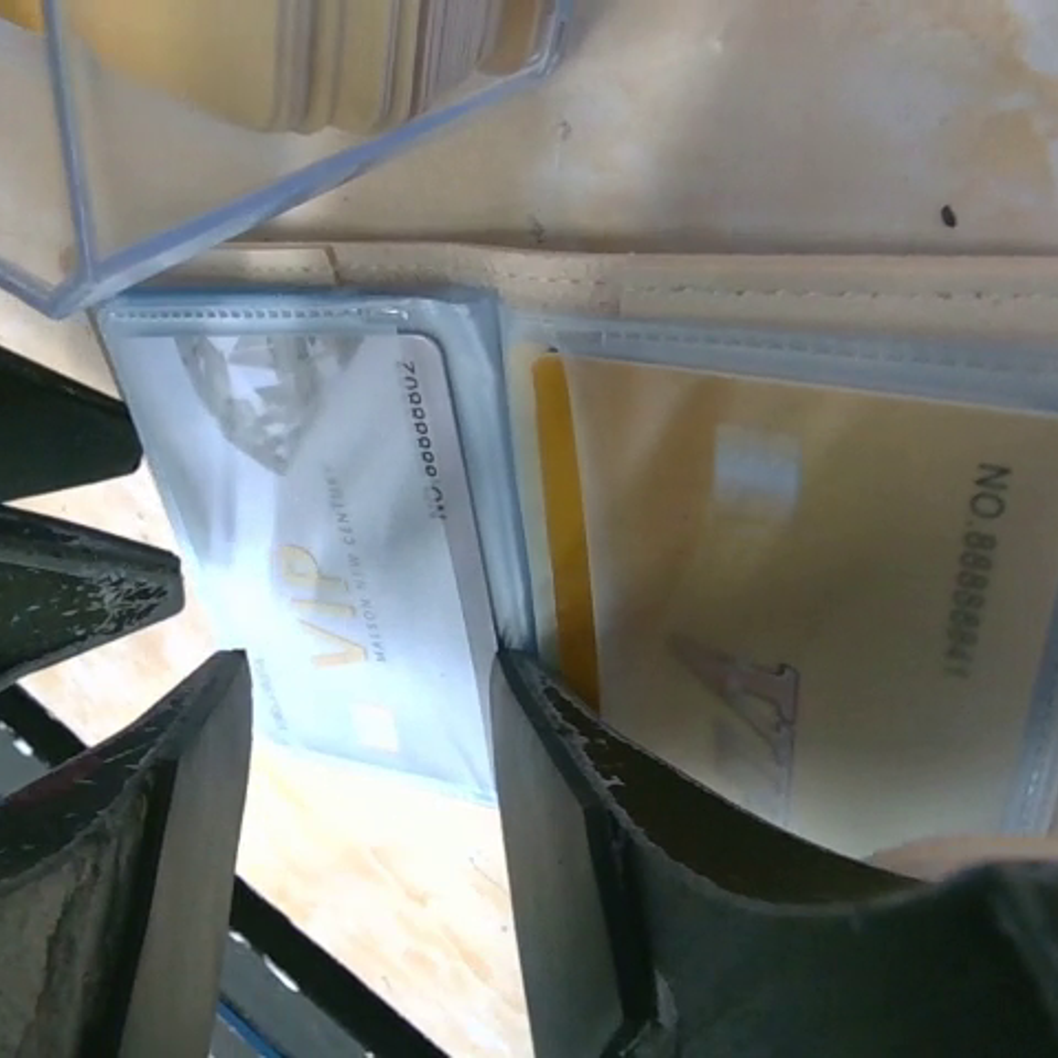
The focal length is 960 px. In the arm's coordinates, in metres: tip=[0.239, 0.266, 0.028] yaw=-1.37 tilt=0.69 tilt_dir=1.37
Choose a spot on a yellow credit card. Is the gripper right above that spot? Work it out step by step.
Yellow credit card: at (803, 549)
Spot straight below the gripper: (409, 632)
Error right in the picture ~ 0.053 m
Error up in the picture ~ 0.039 m
Picture right, in the arm's axes = (cos(yaw), sin(yaw)) = (cos(-1.37), sin(-1.37)) = (0.199, -0.980)
Picture up, in the arm's axes = (-sin(yaw), cos(yaw)) = (0.980, 0.199)
Move = error right * picture right + error up * picture up = 0.053 * (0.199, -0.980) + 0.039 * (0.980, 0.199) = (0.049, -0.044) m
Goal = tip + move = (0.239, 0.266) + (0.049, -0.044) = (0.288, 0.222) m
Length of the move = sqrt(0.049**2 + (-0.044)**2) = 0.066 m
Lined up (within 0.02 m)? 0.066 >= 0.02, so no
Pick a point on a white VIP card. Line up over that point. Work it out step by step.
White VIP card: at (296, 424)
Spot straight below the gripper: (409, 632)
Error right in the picture ~ -0.019 m
Error up in the picture ~ 0.033 m
Picture right, in the arm's axes = (cos(yaw), sin(yaw)) = (cos(-1.37), sin(-1.37)) = (0.199, -0.980)
Picture up, in the arm's axes = (-sin(yaw), cos(yaw)) = (0.980, 0.199)
Move = error right * picture right + error up * picture up = -0.019 * (0.199, -0.980) + 0.033 * (0.980, 0.199) = (0.029, 0.025) m
Goal = tip + move = (0.239, 0.266) + (0.029, 0.025) = (0.268, 0.291) m
Length of the move = sqrt(0.029**2 + 0.025**2) = 0.038 m
Lined up before moving (within 0.02 m)? 0.038 >= 0.02, so no
